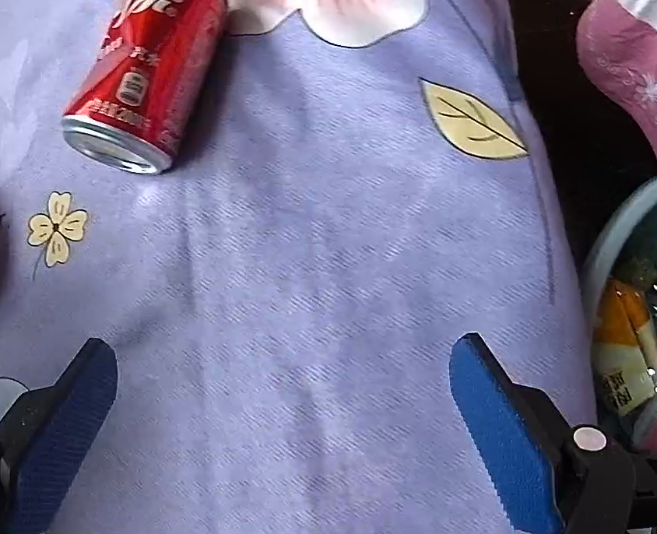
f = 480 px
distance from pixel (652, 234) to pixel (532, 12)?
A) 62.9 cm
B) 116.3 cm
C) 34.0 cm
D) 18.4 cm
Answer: A
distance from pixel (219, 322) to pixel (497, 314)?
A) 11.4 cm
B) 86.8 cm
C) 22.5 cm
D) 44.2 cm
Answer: A
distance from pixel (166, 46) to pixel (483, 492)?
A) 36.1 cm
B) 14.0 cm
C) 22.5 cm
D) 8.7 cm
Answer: C
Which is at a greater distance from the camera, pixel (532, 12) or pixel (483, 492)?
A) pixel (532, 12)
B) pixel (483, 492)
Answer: A
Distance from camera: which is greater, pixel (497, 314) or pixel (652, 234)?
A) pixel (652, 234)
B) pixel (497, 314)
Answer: A
